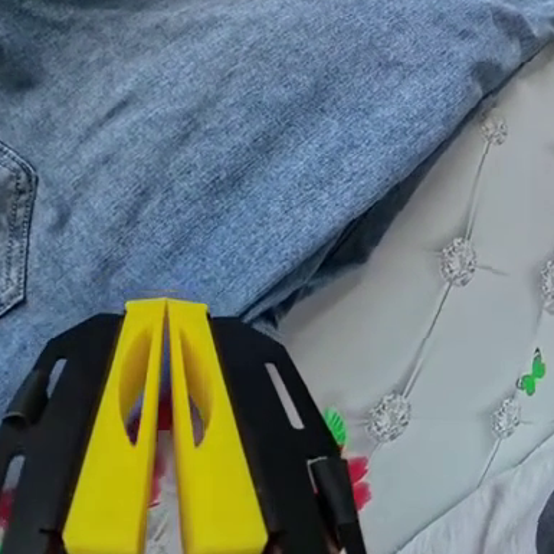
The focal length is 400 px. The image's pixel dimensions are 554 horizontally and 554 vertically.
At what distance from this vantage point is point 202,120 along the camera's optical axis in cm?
22.2

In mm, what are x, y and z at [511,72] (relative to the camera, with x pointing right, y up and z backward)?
(211, 173, -304)

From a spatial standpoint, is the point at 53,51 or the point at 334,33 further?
the point at 334,33

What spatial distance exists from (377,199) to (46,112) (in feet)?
0.660

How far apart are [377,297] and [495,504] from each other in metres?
0.238

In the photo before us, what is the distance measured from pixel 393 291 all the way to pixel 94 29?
251 millimetres

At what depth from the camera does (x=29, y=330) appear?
0.188m

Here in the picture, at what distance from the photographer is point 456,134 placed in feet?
0.953

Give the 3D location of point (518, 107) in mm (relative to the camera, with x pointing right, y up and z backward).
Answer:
(219, 147, -316)

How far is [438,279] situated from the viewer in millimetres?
282

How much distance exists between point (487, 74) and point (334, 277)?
0.216 m

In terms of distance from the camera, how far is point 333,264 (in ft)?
0.797

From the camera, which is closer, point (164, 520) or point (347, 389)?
point (164, 520)

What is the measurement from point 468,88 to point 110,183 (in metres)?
0.261

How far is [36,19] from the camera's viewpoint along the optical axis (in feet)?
0.584

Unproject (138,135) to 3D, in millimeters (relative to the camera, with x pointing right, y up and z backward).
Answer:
(-75, 81, -212)

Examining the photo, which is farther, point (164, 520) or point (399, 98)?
point (399, 98)

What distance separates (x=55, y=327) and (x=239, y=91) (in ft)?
0.566

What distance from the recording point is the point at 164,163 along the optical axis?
21.5 cm

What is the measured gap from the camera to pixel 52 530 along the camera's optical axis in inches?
2.05

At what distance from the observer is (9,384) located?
0.560 ft
